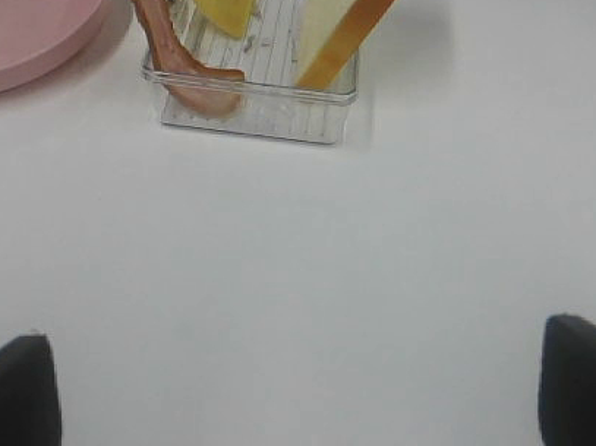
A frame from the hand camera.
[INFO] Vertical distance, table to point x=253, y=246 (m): 0.000
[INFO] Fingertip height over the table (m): 0.238
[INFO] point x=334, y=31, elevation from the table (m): 0.062
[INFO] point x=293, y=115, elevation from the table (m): 0.023
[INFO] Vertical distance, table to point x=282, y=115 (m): 0.022
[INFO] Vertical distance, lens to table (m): 0.351
